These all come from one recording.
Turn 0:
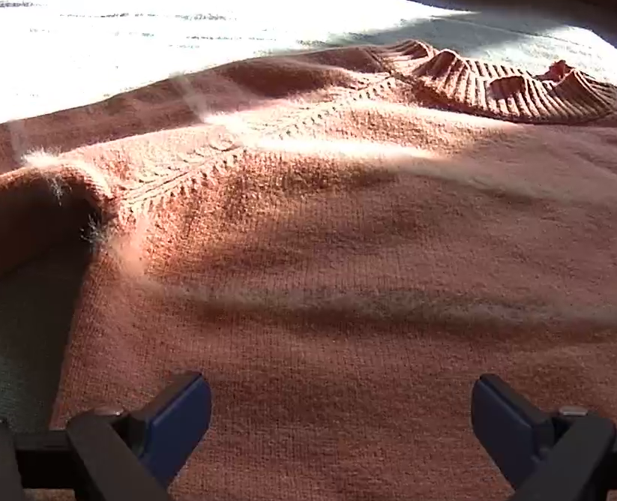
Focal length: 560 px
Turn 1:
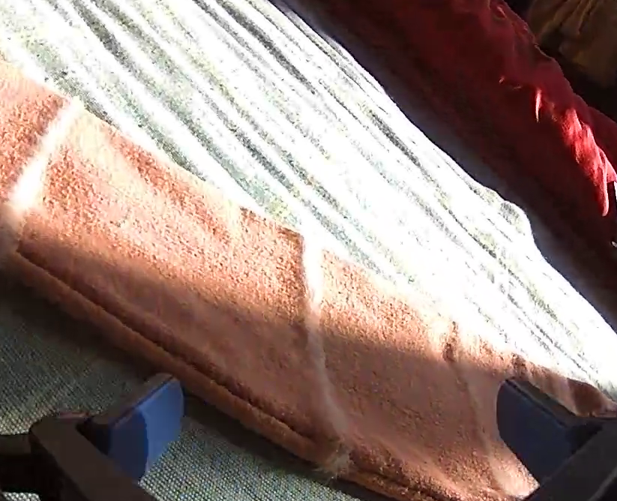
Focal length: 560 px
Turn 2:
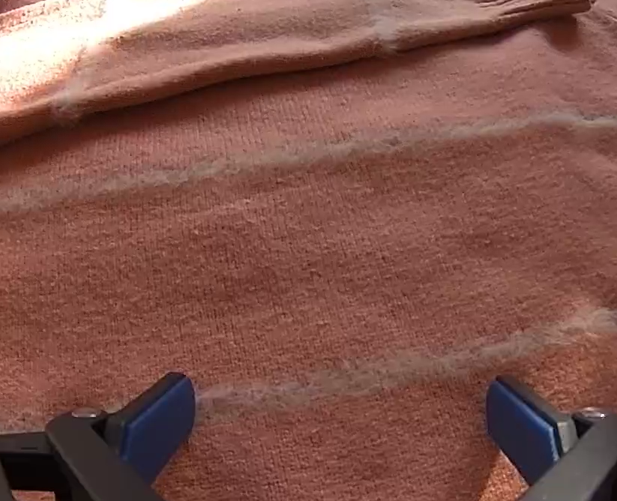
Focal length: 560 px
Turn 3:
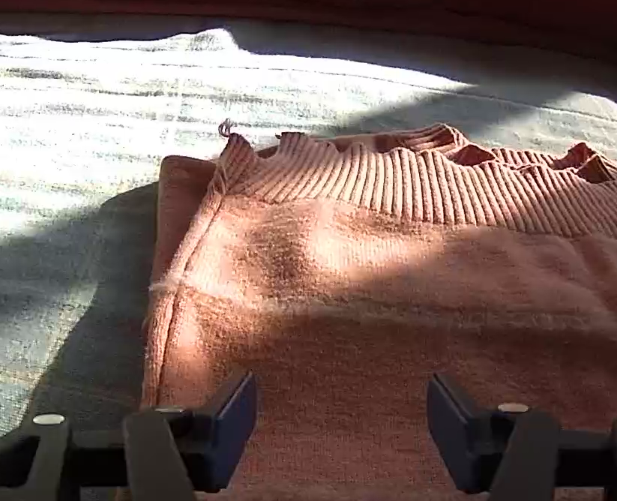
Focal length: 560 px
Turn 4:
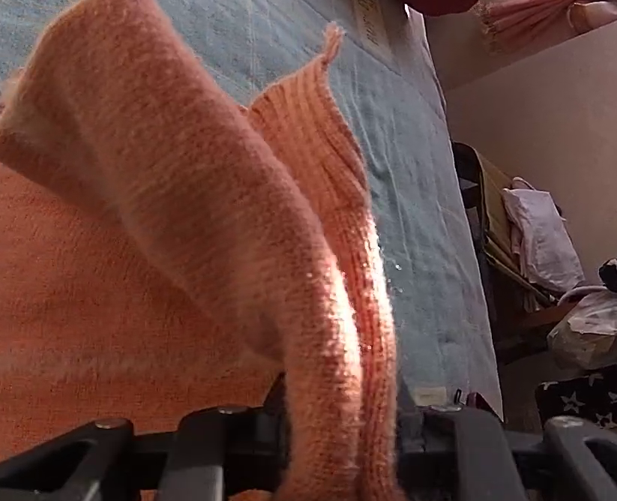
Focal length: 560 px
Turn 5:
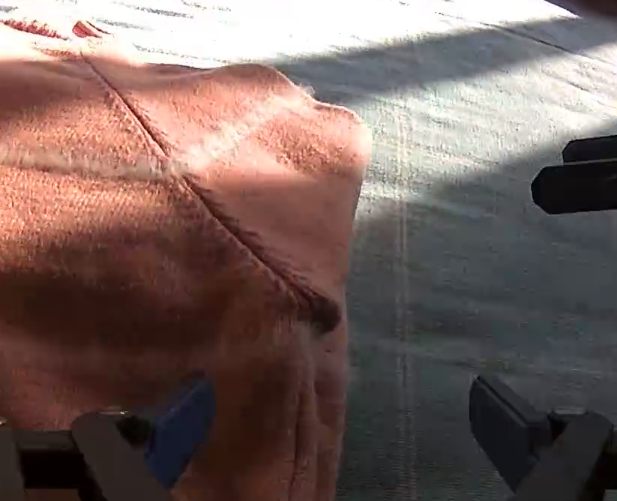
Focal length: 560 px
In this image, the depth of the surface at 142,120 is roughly two hundred forty-seven millimetres.
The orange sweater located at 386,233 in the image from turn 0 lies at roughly two hundred forty-six millimetres from the camera.
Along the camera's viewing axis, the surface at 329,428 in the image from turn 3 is two hundred twenty-one millimetres out.
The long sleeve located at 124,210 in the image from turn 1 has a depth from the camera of two hundred twenty-two millimetres.
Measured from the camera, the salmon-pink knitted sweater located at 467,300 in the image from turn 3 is two hundred sixty millimetres away.
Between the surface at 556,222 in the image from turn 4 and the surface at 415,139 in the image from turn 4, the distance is eight hundred ten millimetres.
